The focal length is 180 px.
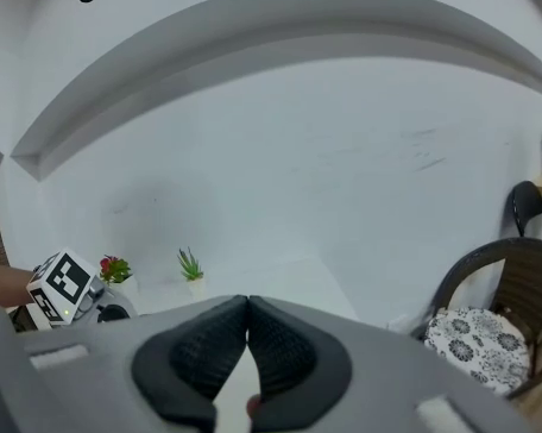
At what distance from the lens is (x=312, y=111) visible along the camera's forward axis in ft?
1.508

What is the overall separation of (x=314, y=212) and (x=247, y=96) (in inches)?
15.14

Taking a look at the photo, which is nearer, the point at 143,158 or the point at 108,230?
the point at 143,158

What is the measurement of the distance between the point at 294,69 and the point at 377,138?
1.044 feet

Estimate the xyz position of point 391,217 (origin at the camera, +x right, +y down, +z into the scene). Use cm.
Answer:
(38.0, 0.5, 51.9)

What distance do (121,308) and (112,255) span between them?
1.584ft

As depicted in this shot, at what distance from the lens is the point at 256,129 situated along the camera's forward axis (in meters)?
0.467

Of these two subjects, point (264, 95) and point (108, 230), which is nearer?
point (264, 95)

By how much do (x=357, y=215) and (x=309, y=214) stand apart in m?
0.146

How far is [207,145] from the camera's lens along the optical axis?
18.59 inches

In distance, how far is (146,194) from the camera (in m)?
0.494

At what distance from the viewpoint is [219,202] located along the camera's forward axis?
50.3 cm

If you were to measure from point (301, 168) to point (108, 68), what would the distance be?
68.2cm

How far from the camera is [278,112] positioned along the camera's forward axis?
459 mm

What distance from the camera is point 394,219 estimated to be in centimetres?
52.1

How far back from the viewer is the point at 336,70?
1.429 feet

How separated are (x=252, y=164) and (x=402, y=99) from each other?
0.532 m

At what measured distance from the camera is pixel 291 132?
47.0 centimetres

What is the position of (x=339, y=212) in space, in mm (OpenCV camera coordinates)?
(200, -11, 514)

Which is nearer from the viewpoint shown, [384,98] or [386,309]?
[384,98]

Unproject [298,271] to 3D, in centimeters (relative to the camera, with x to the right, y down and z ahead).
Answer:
(7.7, 15.1, 48.2)
